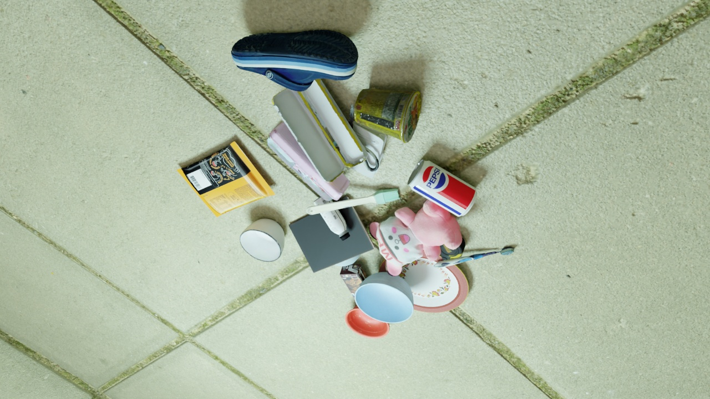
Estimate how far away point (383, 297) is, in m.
1.247
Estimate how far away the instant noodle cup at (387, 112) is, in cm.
97.1
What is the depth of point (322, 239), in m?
1.250
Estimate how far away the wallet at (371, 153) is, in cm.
107.7
